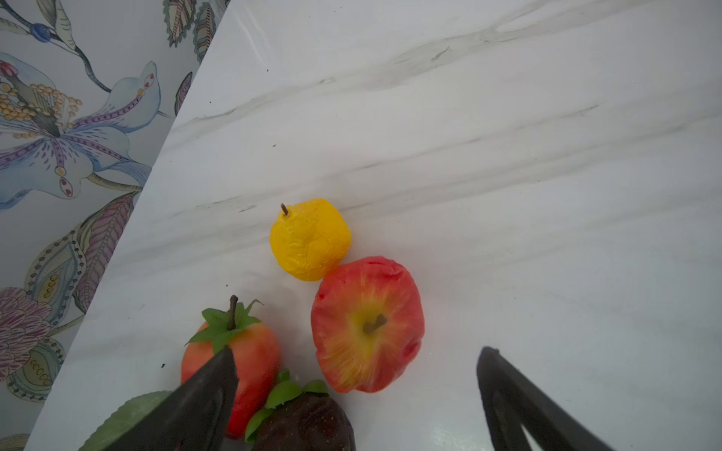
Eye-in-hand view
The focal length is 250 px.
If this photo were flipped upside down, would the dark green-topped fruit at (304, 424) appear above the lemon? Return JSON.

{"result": "yes"}

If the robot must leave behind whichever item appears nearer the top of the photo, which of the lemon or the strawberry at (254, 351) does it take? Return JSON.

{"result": "the strawberry"}

